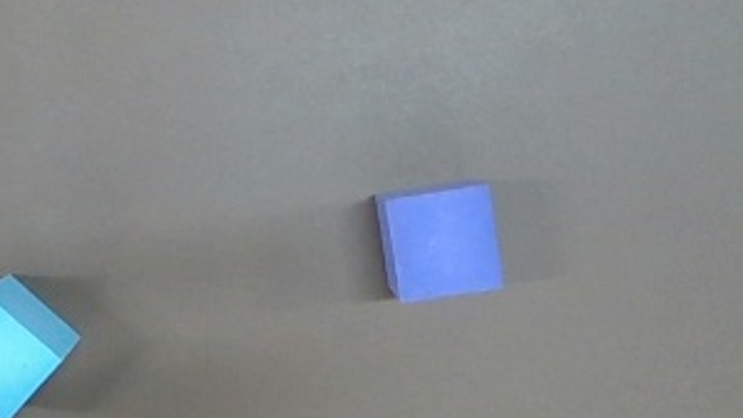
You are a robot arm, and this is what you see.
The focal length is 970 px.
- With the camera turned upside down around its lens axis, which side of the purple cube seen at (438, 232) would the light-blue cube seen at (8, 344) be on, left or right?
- Right
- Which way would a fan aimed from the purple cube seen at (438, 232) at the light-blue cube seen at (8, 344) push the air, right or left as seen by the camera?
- Left
